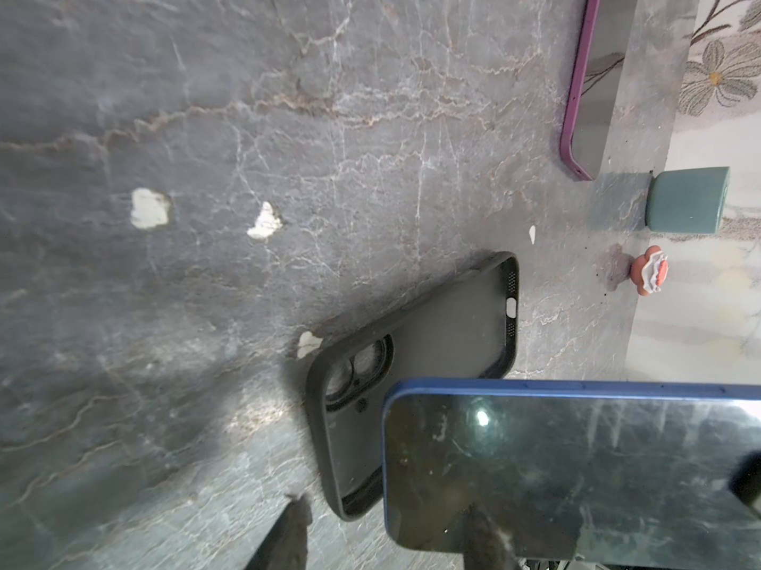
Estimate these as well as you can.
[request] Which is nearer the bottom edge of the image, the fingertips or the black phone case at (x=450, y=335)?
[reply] The fingertips
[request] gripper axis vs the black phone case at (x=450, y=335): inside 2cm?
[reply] Nope
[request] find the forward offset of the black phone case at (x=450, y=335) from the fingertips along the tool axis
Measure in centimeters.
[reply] 9.9cm
